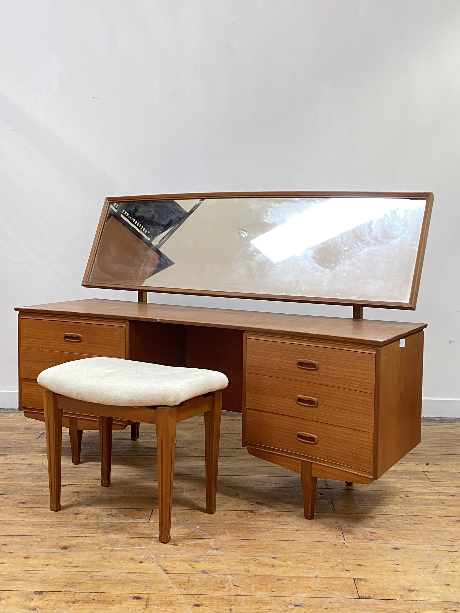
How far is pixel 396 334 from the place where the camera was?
174cm

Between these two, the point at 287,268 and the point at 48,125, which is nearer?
the point at 287,268

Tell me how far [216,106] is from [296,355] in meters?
1.76

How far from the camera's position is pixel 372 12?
2.82 m

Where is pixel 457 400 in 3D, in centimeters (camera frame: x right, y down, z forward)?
(123, 51, 295)

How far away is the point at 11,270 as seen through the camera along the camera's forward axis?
314 centimetres

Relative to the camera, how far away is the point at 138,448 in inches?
100

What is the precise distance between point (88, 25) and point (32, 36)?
0.32m

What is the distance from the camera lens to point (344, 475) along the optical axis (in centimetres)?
171

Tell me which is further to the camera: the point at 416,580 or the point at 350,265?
the point at 350,265

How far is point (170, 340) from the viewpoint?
8.05 ft

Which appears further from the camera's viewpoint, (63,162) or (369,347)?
(63,162)

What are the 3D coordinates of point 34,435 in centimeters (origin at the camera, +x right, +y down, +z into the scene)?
(-96, 63, 268)

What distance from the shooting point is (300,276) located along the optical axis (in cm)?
221

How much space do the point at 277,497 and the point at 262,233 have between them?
107 centimetres

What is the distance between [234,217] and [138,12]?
1.43 metres

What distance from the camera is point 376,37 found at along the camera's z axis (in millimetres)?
2832

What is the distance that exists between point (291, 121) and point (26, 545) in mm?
2341

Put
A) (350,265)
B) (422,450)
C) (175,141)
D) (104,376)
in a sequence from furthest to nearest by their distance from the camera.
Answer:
1. (175,141)
2. (422,450)
3. (350,265)
4. (104,376)

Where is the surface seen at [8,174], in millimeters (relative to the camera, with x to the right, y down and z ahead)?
(-1257, -747, 3104)

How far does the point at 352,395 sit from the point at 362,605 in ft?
1.87

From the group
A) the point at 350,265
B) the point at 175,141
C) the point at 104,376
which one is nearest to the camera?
the point at 104,376

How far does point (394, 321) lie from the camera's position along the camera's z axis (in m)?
2.32
